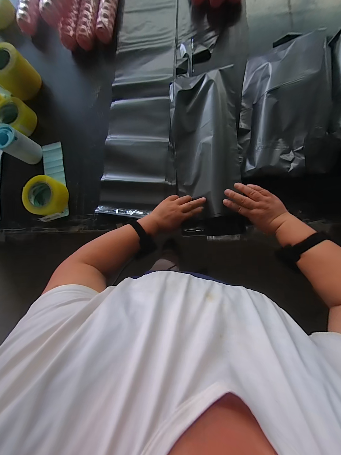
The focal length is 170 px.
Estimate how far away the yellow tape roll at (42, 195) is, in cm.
55.2
